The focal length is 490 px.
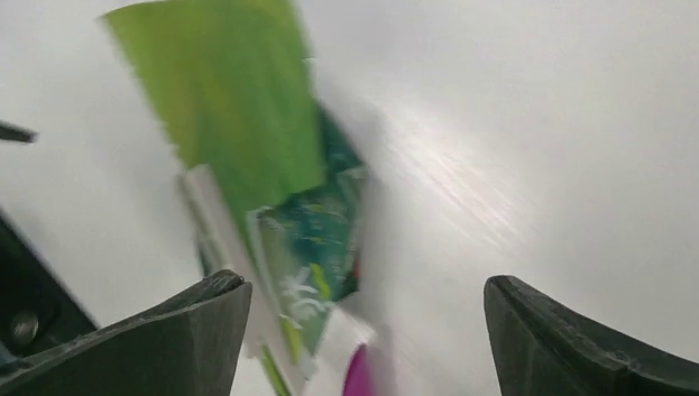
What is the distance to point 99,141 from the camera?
495 mm

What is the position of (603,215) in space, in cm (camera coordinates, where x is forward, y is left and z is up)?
(36.2, -19.6, -1.4)

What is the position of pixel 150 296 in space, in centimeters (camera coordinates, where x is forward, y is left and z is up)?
(46.1, 18.7, -9.4)

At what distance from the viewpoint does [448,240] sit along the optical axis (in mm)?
392

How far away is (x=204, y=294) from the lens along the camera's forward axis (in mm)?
116

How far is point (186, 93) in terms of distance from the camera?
0.251 m

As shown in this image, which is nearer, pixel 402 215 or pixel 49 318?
pixel 402 215

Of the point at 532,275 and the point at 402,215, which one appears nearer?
the point at 532,275

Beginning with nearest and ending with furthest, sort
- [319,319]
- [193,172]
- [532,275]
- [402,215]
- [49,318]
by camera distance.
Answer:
1. [193,172]
2. [319,319]
3. [532,275]
4. [402,215]
5. [49,318]

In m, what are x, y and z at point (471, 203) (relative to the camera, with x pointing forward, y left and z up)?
(0.390, -0.100, -0.005)

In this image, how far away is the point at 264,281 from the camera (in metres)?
0.276

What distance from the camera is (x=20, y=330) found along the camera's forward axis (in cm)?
48.9

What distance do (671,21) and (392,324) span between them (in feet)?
1.060

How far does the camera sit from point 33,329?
1.589ft

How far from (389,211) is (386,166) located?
0.038 metres

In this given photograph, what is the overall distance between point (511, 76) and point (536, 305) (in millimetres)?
325

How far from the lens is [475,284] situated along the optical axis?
1.254ft

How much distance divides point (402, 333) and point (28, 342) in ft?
1.229

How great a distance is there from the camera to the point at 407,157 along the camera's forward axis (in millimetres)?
408

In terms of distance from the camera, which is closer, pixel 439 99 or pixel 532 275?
pixel 532 275

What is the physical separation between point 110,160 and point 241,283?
406 millimetres

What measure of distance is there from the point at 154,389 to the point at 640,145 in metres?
0.384

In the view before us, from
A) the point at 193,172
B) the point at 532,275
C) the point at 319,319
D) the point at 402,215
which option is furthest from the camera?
the point at 402,215
